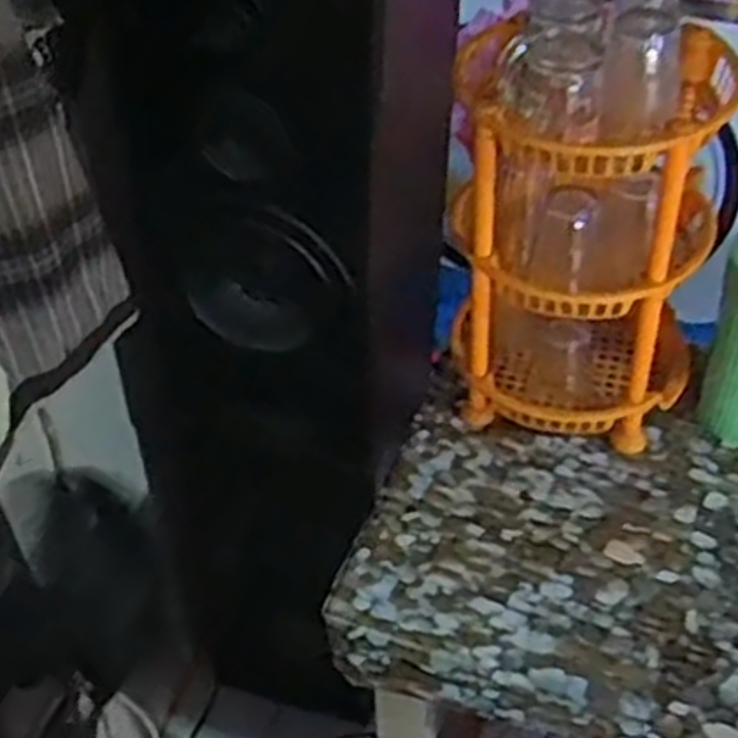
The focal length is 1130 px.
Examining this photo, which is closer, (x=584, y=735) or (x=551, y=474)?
(x=584, y=735)

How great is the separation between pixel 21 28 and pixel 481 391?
54.1 cm

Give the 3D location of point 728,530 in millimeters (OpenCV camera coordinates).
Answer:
(323, 146, 1020)

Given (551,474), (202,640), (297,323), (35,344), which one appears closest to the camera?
(35,344)

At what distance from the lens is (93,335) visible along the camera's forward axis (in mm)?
909

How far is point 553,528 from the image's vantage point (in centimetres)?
101.6

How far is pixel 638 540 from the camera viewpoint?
39.59 inches

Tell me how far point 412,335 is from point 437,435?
0.617 metres

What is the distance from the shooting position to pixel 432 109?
1.421 meters

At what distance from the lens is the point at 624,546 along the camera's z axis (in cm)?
100.1

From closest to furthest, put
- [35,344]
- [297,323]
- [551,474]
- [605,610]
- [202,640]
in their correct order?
[35,344] < [605,610] < [551,474] < [297,323] < [202,640]

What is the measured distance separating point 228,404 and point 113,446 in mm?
141

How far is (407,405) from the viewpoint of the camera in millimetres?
1736

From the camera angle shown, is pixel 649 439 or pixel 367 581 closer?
pixel 367 581

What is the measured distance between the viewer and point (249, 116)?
3.265 ft

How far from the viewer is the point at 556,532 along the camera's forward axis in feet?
3.324

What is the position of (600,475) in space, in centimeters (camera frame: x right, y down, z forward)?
(21.7, 10.1, 106.2)

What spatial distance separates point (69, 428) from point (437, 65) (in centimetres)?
61.4

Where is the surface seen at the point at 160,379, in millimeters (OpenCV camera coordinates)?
(-237, 12, 1278)

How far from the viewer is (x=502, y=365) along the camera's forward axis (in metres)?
1.185

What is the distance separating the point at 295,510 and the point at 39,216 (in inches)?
27.40

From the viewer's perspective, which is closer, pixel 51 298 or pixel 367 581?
pixel 51 298

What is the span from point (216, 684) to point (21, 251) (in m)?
1.053
